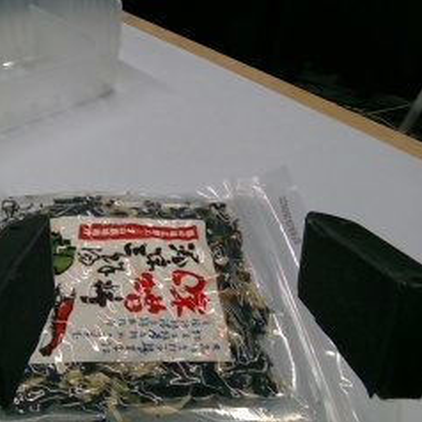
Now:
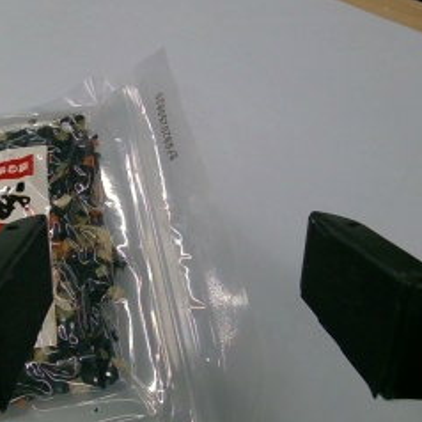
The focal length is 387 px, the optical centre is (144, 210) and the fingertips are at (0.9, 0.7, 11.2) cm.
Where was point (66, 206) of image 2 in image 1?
[225, 265]
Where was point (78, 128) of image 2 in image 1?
[222, 212]
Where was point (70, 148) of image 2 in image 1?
[221, 224]
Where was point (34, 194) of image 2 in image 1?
[201, 252]
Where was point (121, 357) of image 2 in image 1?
[280, 377]
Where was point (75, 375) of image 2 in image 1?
[247, 385]
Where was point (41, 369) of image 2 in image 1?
[222, 378]
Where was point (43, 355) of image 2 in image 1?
[221, 368]
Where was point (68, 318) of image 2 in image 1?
[239, 344]
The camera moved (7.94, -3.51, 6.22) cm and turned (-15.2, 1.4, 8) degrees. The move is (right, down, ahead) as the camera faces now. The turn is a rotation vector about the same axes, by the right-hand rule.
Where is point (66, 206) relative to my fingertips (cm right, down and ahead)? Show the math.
Same point in image 1: (225, 265)
Lens distortion: small
With the camera's turn undone = (225, 265) rotated by (15.2, -1.4, -8) degrees = (215, 151)
Parallax in x = 215 - 66 = 149 px
Pixels from centre = 215 - 144 = 71 px
Depth = (focal length · move right - pixels from centre · move ahead) / parallax = (387 · 7.94 - 71 · 6.22) / 149 = (3072.78 - 441.62) / 149 = 2631.16 / 149 = 17.7 cm
Right of the camera = (x - centre x) · depth / focal length = (66 - 144) · 17.7 / 387 = -3.6 cm
Down from the camera = (y - centre y) · depth / focal length = (206 - 210) · 17.7 / 387 = -0.2 cm
From the fingertips = (right, down, depth) - fingertips = (-3.6, -0.2, 17.7) - (0.9, 0.7, 11.2) = (-4.5, -0.9, 6.5) cm
Between the fingers? no
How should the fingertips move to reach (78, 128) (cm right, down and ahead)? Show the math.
Same point in image 1: (222, 212)
Lens distortion: small
With the camera's turn undone = (222, 212) rotated by (15.2, -1.4, -8) degrees = (207, 97)
Parallax in x = 207 - 78 = 129 px
Pixels from centre = 207 - 144 = 63 px
Depth = (focal length · move right - pixels from centre · move ahead) / parallax = (387 · 7.94 - 63 · 6.22) / 129 = (3072.78 - 391.86) / 129 = 2680.92 / 129 = 20.8 cm
Right of the camera = (x - centre x) · depth / focal length = (78 - 144) · 20.8 / 387 = -3.5 cm
Down from the camera = (y - centre y) · depth / focal length = (128 - 210) · 20.8 / 387 = -4.4 cm
From the fingertips = (right, down, depth) - fingertips = (-3.5, -4.4, 20.8) - (0.9, 0.7, 11.2) = (-4.4, -5.1, 9.6) cm
Between the fingers? no
